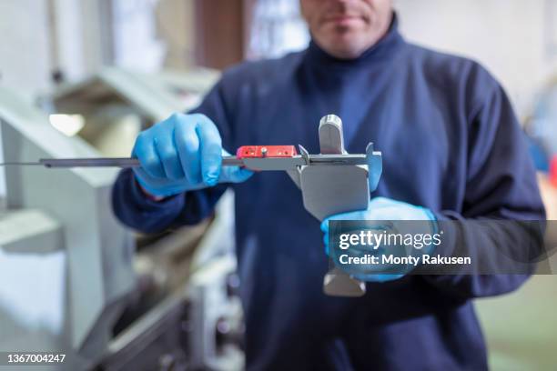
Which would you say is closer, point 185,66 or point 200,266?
point 200,266

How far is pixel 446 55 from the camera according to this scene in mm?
714

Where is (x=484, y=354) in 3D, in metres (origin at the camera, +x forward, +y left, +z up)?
(0.67, -0.35, -0.29)

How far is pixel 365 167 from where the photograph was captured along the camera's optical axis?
0.40 meters

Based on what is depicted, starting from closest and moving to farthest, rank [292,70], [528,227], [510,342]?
[528,227]
[510,342]
[292,70]

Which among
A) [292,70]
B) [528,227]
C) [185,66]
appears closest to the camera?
[528,227]

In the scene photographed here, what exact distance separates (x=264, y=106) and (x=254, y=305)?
0.39 meters

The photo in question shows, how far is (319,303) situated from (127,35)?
1639 mm

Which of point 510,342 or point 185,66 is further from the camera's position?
point 185,66

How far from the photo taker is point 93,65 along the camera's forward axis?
1583 millimetres

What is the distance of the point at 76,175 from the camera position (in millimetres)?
617

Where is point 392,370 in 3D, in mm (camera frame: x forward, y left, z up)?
(675, -197, -320)

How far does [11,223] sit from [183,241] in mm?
947

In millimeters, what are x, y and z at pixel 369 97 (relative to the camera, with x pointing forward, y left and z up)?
(667, -156, 150)

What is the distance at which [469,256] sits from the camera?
43 centimetres

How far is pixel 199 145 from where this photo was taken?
1.62 feet

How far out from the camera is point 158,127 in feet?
1.71

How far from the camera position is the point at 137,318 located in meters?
1.07

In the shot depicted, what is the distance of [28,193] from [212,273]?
2.54 ft

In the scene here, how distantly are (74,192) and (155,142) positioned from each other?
0.21 meters

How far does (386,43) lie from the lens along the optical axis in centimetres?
70

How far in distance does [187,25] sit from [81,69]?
924mm

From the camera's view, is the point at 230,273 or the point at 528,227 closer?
the point at 528,227
